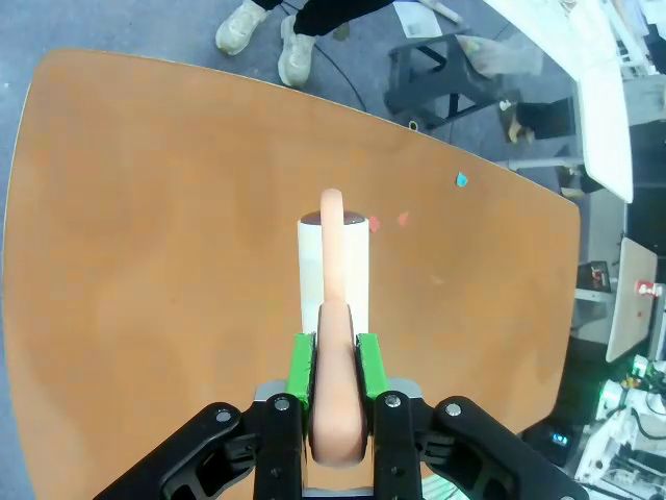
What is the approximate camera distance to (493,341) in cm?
67.7

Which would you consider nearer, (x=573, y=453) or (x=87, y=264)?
(x=87, y=264)

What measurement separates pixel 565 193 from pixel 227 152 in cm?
283.7

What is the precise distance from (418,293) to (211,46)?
42.99 inches

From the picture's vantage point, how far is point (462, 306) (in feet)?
2.015

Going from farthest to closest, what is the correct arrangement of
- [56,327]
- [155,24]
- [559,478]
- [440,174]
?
[155,24]
[440,174]
[56,327]
[559,478]

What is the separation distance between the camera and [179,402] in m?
0.376

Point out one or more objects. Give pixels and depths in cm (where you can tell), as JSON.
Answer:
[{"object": "table", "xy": [157, 261], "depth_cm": 35.9}, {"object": "scraps", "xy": [375, 221]}, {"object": "lint roller", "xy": [333, 261], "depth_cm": 18.3}]

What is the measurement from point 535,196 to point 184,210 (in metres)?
0.707

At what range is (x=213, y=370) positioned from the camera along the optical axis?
0.397 metres

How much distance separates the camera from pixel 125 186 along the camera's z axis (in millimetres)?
336

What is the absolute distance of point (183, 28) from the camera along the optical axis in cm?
104.4

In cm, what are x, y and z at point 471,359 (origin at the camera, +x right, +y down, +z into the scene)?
(25.8, 18.9, 64.4)

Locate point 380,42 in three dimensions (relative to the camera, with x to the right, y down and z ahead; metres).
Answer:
(0.217, -0.949, 1.477)

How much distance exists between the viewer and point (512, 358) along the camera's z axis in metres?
0.725

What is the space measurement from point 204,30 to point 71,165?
105.3 centimetres

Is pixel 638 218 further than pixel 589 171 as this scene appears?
Yes

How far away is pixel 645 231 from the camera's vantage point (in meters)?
3.340
